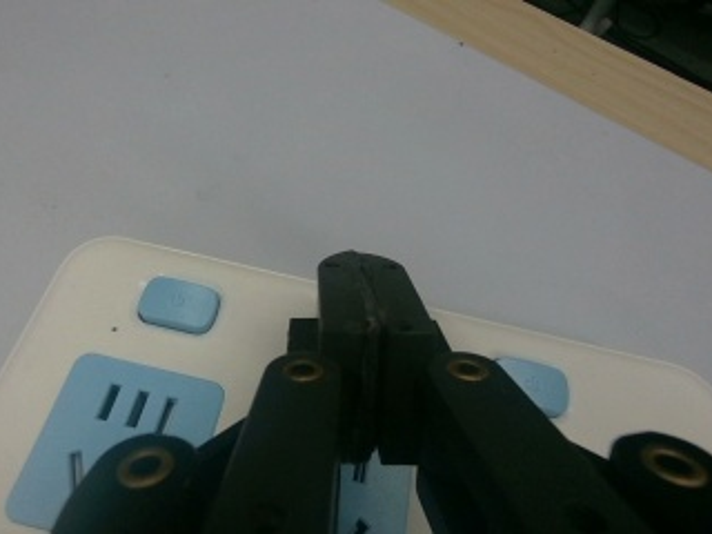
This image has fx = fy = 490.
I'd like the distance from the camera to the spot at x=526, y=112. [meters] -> 0.218 meters
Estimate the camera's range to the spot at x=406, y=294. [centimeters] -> 8.9 centimeters
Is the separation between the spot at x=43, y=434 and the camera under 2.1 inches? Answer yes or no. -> no
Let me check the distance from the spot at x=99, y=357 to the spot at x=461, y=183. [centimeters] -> 14.0 centimeters
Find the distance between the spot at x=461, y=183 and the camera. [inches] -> 7.5 inches
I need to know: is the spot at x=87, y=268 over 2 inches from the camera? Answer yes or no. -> yes
